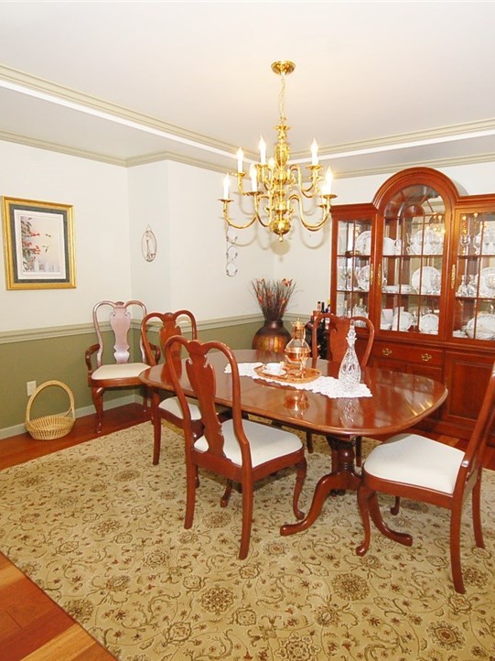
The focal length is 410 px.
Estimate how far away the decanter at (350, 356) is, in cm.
228.0
